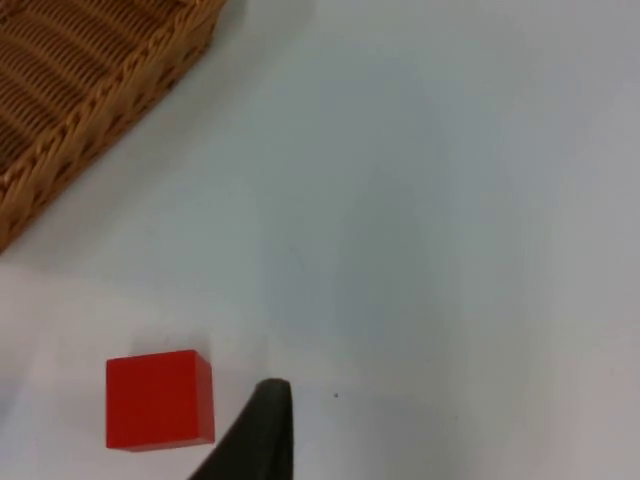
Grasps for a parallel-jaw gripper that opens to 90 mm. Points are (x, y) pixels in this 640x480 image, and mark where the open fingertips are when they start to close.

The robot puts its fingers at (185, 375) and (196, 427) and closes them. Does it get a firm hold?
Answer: No

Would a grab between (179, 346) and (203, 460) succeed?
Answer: Yes

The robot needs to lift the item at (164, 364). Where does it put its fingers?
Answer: [[96, 402], [238, 411]]

